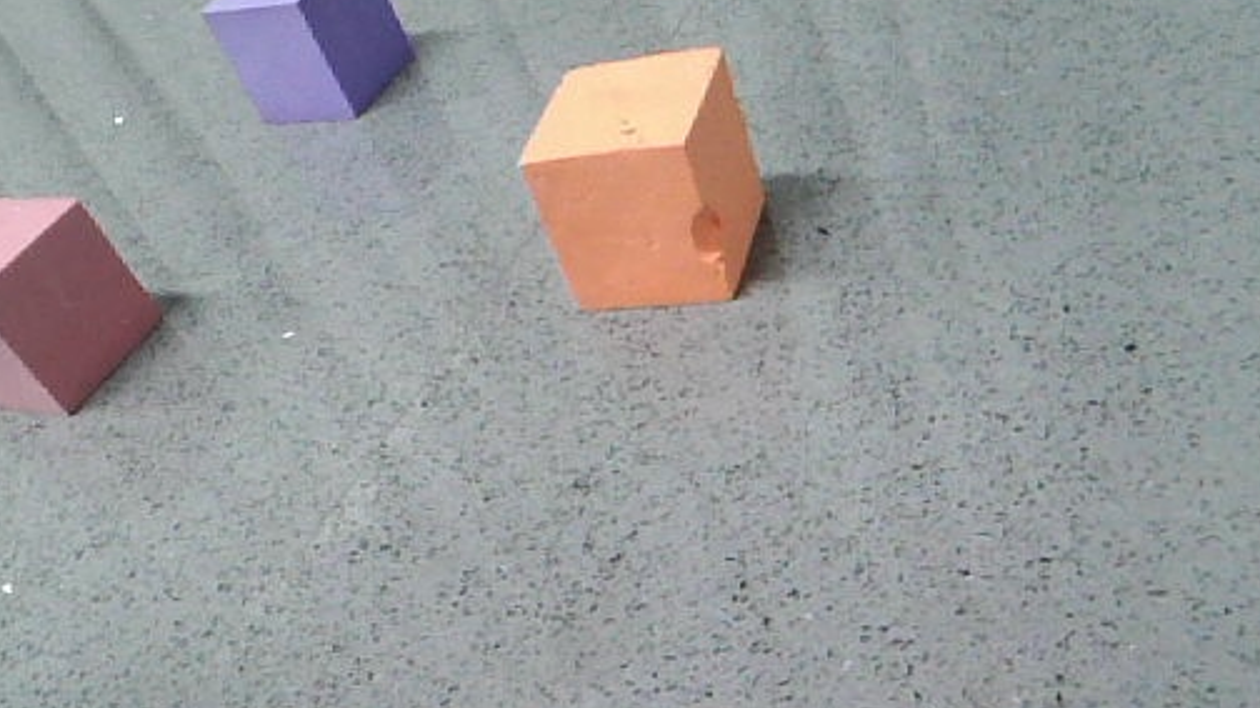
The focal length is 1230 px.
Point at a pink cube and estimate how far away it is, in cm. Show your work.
Position in the image: (43, 306)
Edge pixels: (50, 198), (50, 411)
Apparent span = 411 - 198 = 213 px
Physical span ≈ 8.1 cm
Depth = focal length × physical span / apparent span = 1230 × 8.1 / 213 = 46.8 cm
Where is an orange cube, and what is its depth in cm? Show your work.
Position in the image: (636, 163)
Edge pixels: (621, 60), (663, 304)
Apparent span = √((663 - 621)² + (304 - 60)²) = 248 px
Physical span ≈ 8.4 cm
Depth = focal length × physical span / apparent span = 1230 × 8.4 / 248 = 41.7 cm
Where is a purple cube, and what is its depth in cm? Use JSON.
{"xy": [308, 31], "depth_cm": 57.2}
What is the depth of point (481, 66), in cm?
60.5
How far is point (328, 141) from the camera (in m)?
0.59
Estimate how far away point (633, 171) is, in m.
0.40
